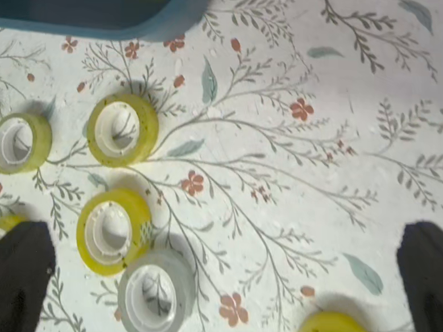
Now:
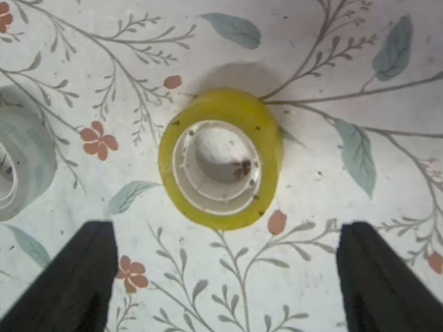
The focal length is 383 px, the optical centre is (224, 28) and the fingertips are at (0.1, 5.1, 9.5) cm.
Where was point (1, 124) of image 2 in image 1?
[173, 267]
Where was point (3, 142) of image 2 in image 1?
[174, 283]
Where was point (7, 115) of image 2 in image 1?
[174, 259]
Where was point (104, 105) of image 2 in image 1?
[248, 284]
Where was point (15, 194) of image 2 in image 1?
[167, 328]
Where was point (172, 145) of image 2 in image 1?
out of view
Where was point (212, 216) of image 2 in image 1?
out of view
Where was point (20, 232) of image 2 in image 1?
out of view
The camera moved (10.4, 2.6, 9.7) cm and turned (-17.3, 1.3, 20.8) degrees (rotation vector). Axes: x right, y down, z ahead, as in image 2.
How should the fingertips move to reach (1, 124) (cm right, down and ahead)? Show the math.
In image 1: (173, 267)
Lens distortion: small
With the camera's turn undone = (173, 267) rotated by (17.3, -1.3, -20.8) degrees = (229, 134)
Parallax in x = 229 - 1 = 228 px
Pixels from centre = 229 - 224 = 5 px
Depth = (focal length · move right - pixels from centre · move ahead) / parallax = (383 · 10.4 - 5 · 9.7) / 228 = (3983.2 - 48.5) / 228 = 3934.7 / 228 = 17.3 cm
Right of the camera ≈ -10.1 cm
Down from the camera ≈ 4.0 cm
From the fingertips = (right, down, depth) - fingertips = (-10.1, 4.0, 17.3) - (0.1, 5.1, 9.5) = (-10.2, -1.1, 7.8) cm
Between the fingers? no
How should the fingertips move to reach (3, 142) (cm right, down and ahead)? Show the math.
In image 1: (174, 283)
Lens distortion: small
With the camera's turn undone = (174, 283) rotated by (17.3, -1.3, -20.8) degrees = (235, 145)
Parallax in x = 235 - 3 = 232 px
Pixels from centre = 235 - 224 = 11 px
Depth = (focal length · move right - pixels from centre · move ahead) / parallax = (383 · 10.4 - 11 · 9.7) / 232 = (3983.2 - 106.7) / 232 = 3876.5 / 232 = 16.7 cm
Right of the camera ≈ -9.7 cm
Down from the camera ≈ 4.6 cm
From the fingertips = (right, down, depth) - fingertips = (-9.7, 4.6, 16.7) - (0.1, 5.1, 9.5) = (-9.8, -0.5, 7.2) cm
Between the fingers? no
